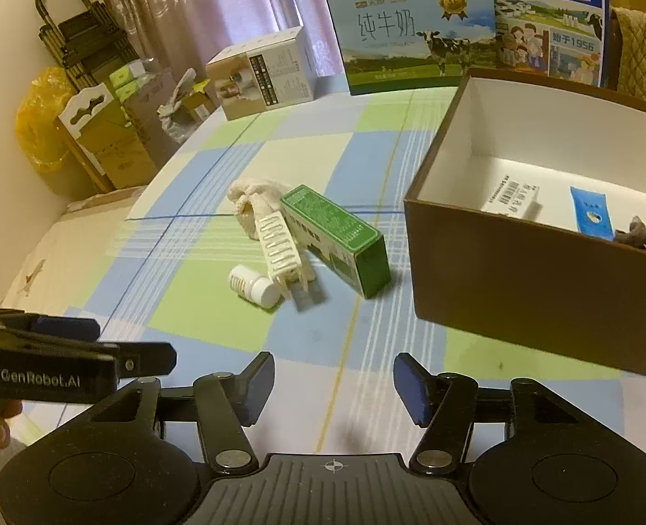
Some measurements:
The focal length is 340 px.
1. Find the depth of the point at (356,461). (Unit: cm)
5.6 centimetres
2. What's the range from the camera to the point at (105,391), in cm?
10.9 centimetres
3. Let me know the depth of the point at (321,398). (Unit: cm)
23.6 centimetres
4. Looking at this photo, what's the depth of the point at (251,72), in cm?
55.2 centimetres
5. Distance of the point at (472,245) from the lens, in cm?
17.5 centimetres
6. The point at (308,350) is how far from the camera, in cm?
26.6 centimetres
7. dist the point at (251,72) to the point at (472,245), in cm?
54.9 centimetres
